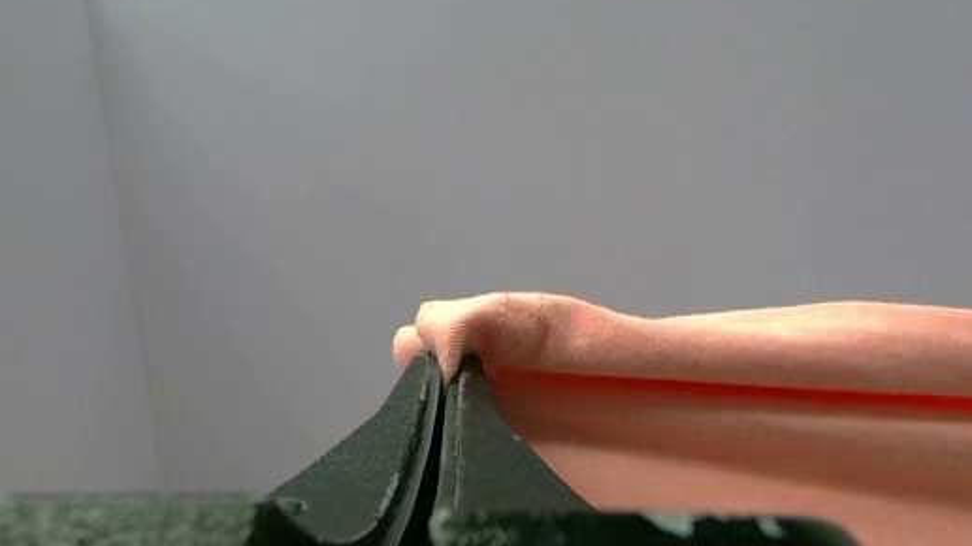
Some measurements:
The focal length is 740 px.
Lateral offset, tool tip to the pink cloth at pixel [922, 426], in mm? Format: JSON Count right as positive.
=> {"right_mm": 101}
